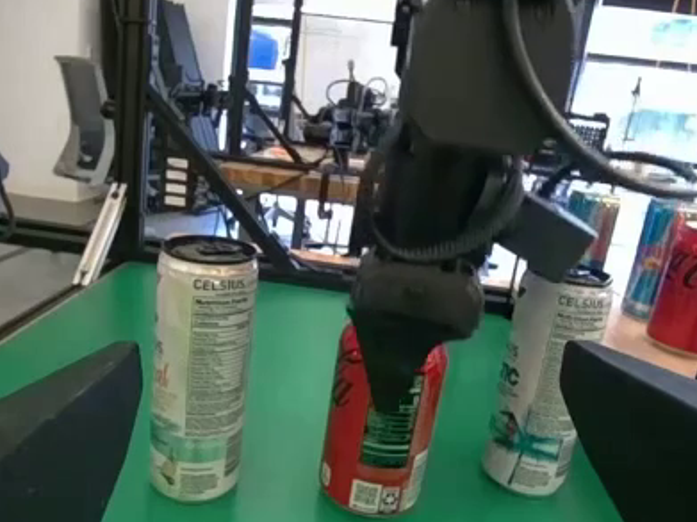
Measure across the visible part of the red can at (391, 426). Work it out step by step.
True size ≈ 6.3 cm
Endpoints: (329, 413), (431, 435)
Size in pixels = √((431 - 329)² + (435 - 413)²) = 104 px
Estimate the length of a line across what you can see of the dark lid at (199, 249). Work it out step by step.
True size ≈ 5.2 cm
Endpoints: (165, 244), (253, 257)
Size in pixels = √((253 - 165)² + (257 - 244)²) = 89 px
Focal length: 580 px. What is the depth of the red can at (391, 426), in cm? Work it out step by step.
Depth = focal length × true size / size in pixels = 580 × 6.3 / 104 = 35.1 cm
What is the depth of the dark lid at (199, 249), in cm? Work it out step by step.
Depth = focal length × true size / size in pixels = 580 × 5.2 / 89 = 33.9 cm
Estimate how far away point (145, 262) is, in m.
0.847
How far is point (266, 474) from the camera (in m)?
0.407
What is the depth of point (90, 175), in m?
0.811
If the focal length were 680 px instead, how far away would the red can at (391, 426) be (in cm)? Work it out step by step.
Depth = focal length × true size / size in pixels = 680 × 6.3 / 104 = 41.2 cm
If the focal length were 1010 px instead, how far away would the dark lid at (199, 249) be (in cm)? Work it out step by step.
Depth = focal length × true size / size in pixels = 1010 × 5.2 / 89 = 59.0 cm
